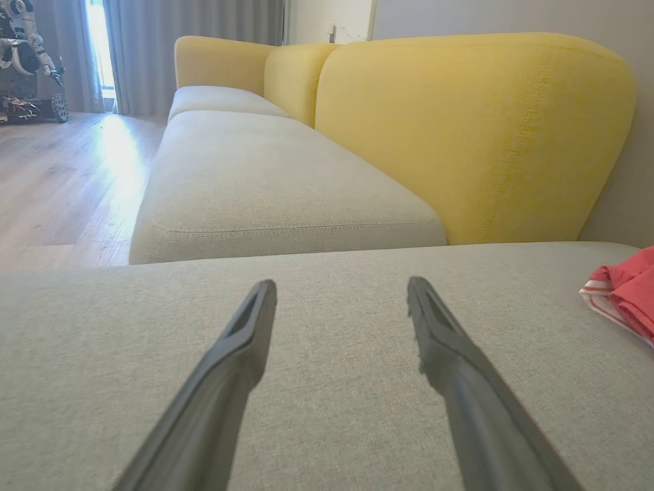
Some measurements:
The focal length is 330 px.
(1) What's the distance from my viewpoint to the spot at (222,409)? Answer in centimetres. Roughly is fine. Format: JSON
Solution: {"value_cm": 7}
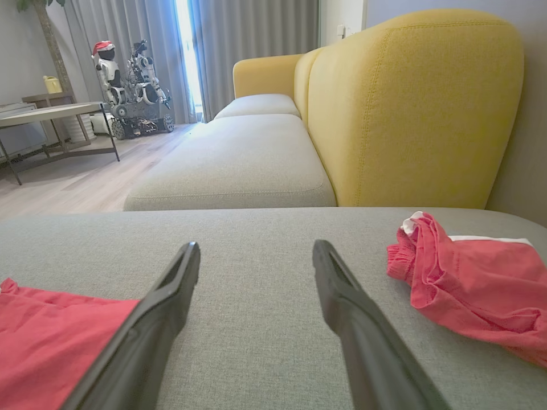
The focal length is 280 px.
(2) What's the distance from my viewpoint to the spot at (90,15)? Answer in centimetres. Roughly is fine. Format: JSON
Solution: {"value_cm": 328}
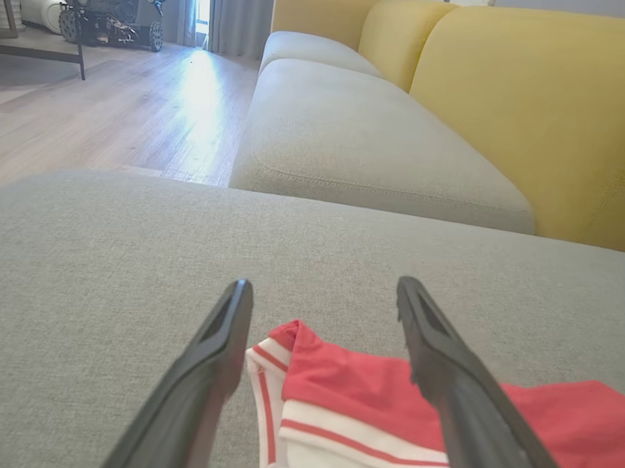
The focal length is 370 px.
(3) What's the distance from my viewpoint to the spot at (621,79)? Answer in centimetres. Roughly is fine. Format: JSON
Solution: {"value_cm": 60}
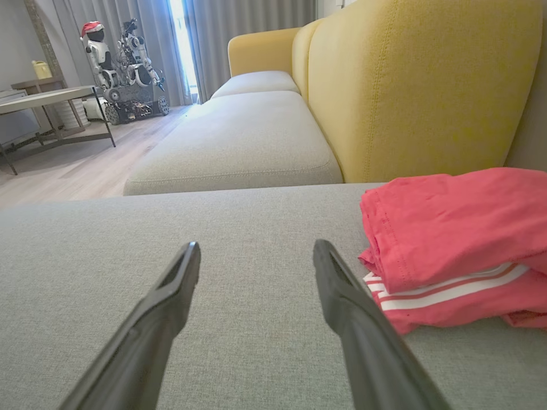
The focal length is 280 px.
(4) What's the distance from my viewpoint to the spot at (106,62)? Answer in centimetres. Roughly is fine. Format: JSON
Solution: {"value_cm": 321}
